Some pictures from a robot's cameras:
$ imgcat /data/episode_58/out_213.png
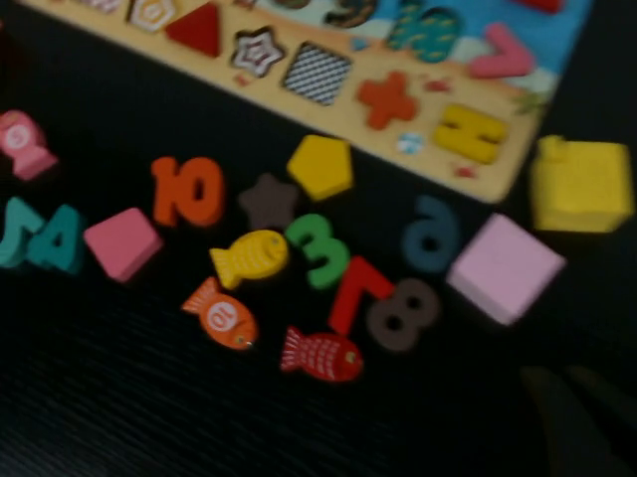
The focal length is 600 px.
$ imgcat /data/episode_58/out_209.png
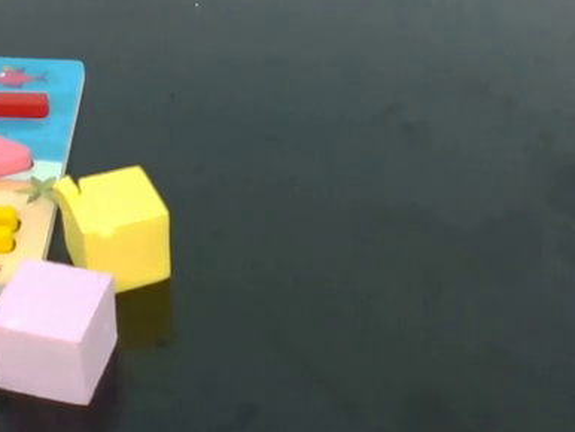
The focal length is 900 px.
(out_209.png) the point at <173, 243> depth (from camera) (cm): 29.0
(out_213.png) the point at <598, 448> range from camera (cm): 8.3
